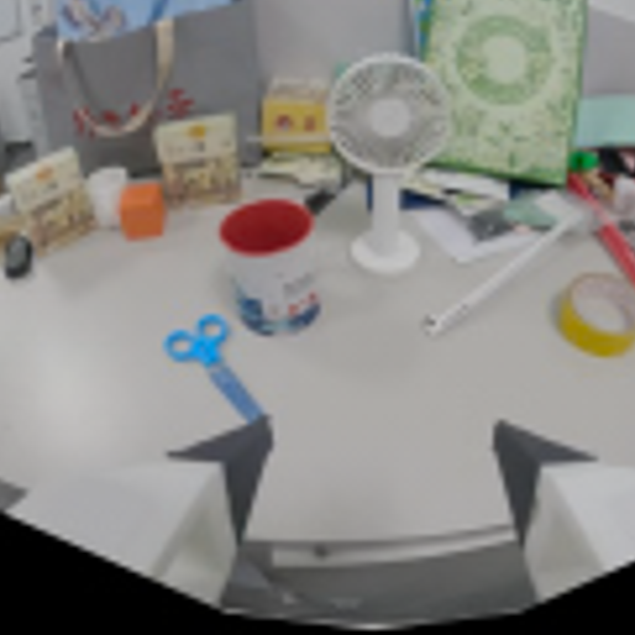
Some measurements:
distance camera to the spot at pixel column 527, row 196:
500 mm
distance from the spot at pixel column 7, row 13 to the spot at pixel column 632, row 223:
3379 mm
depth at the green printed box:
469 mm
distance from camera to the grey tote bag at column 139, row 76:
473 mm
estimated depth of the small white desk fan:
382 mm
